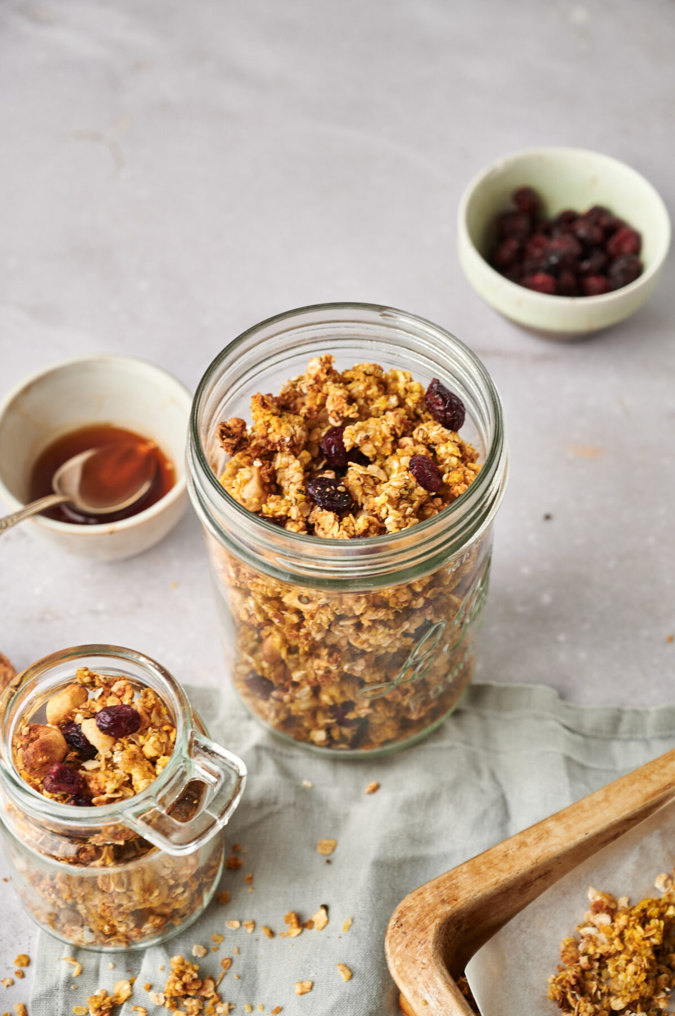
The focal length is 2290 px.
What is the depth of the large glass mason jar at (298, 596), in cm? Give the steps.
Edge pixels: (347, 303), (347, 753)
Actual size ≈ 16.5 cm
Apparent size = 753 − 303 = 450 px
Depth = focal length × actual size ÷ apparent size = 2290 × 16.5 ÷ 450 = 84.0 cm
